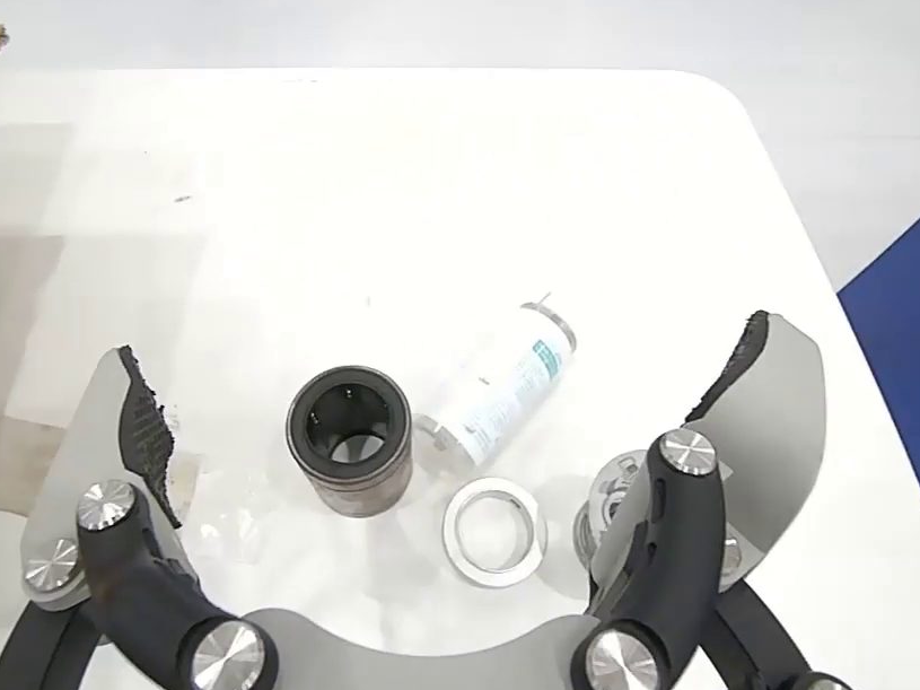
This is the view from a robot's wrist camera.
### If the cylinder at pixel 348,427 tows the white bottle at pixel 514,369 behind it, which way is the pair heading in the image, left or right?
Left

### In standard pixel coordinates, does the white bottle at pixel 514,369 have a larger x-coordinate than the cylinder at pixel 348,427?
Yes

